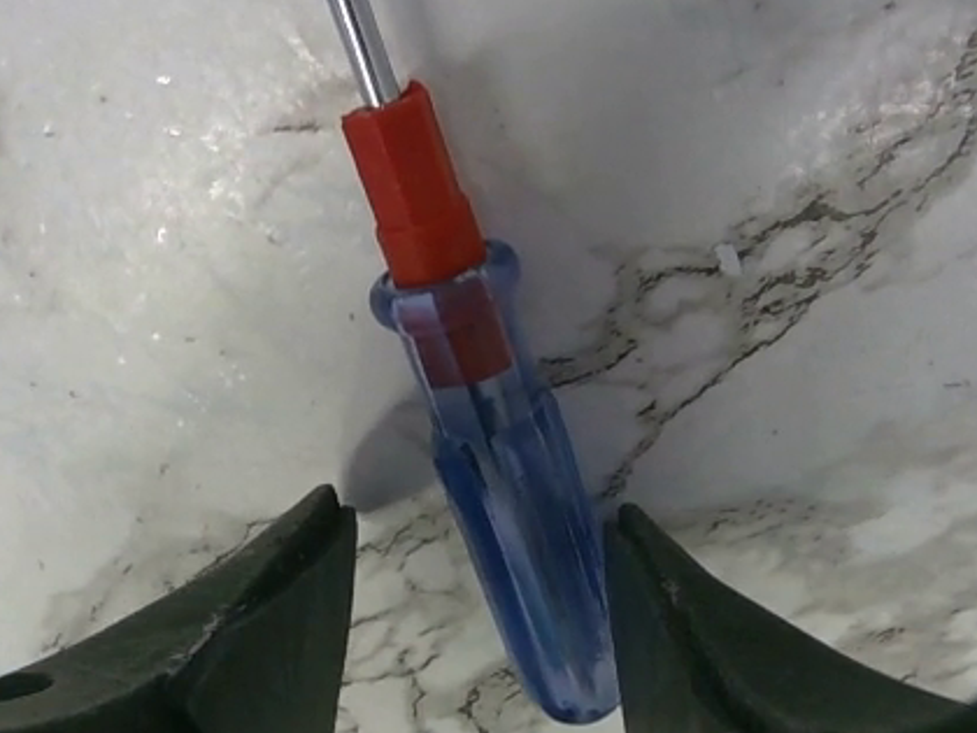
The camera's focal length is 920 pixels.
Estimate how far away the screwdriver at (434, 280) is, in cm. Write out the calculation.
Actual size ≈ 2.1 cm
Edge pixels: (371, 300), (518, 256)
Apparent size = √((518 − 371)² + (300 − 256)²) = 153 px
Distance = focal length × actual size ÷ apparent size = 920 × 2.1 ÷ 153 = 12.6 cm
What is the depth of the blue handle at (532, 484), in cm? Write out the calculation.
Actual size ≈ 1.9 cm
Edge pixels: (455, 509), (577, 470)
Apparent size = √((577 − 455)² + (509 − 470)²) = 128 px
Distance = focal length × actual size ÷ apparent size = 920 × 1.9 ÷ 128 = 13.7 cm
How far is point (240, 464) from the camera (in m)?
0.155
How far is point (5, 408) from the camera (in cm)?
15.5
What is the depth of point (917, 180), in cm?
12.0
